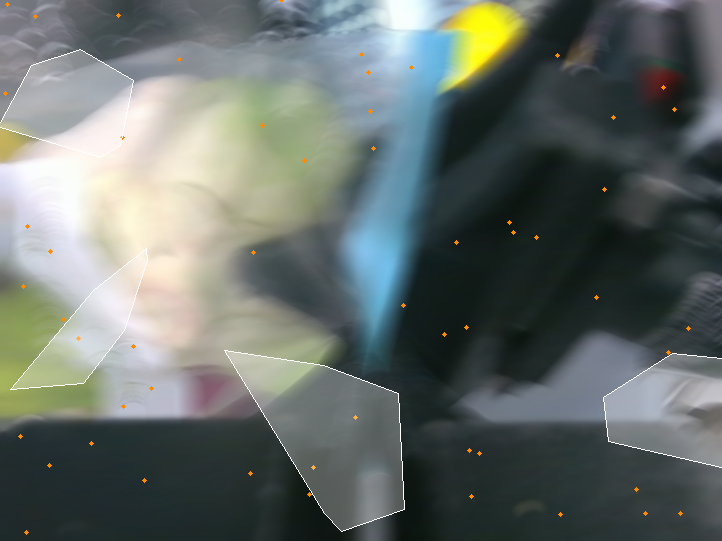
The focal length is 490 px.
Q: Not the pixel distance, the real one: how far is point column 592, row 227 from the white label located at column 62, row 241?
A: 145 mm
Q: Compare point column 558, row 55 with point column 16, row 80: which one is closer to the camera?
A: Point column 558, row 55
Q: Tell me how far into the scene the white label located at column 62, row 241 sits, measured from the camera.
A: 147 mm
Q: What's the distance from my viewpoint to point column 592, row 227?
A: 101 mm
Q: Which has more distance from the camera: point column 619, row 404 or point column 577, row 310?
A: Point column 619, row 404
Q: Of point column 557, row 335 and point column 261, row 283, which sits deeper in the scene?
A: Point column 261, row 283
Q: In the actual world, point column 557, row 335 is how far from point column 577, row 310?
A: 8 mm
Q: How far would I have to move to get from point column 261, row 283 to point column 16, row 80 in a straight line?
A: 207 mm
